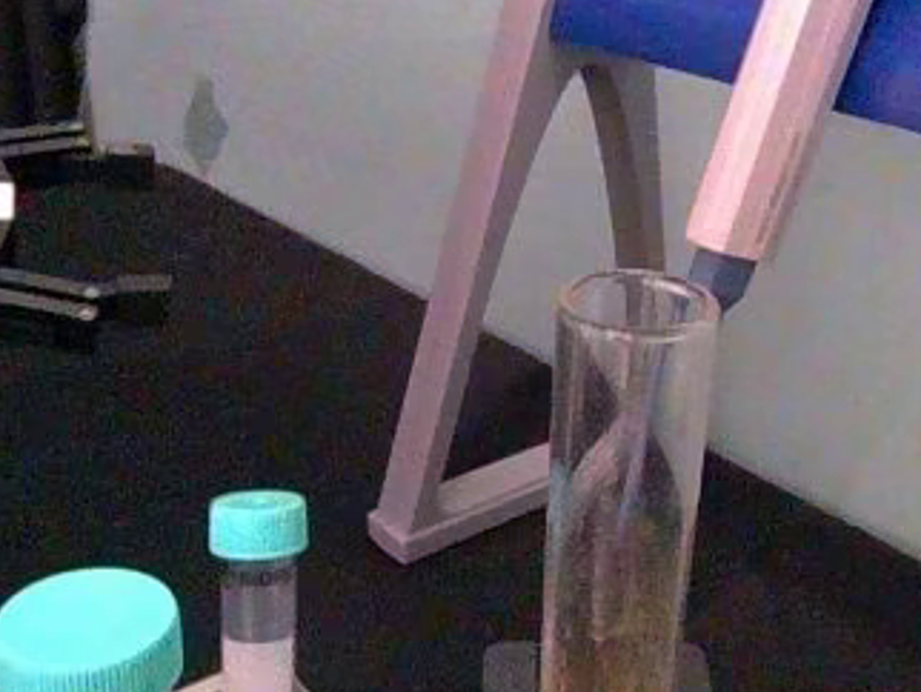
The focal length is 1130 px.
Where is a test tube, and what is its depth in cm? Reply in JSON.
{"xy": [642, 407], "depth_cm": 11.0}
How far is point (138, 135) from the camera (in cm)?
94.3
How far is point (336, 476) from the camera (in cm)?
49.9
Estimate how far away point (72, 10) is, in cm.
94.8
